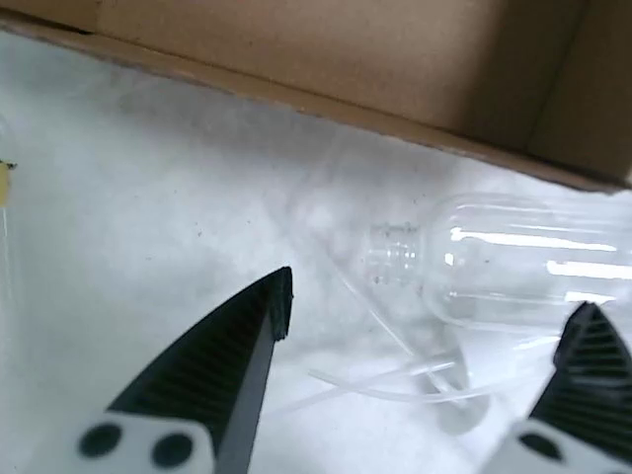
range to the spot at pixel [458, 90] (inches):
5.7
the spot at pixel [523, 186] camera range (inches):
6.0
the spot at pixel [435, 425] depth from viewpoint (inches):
7.0
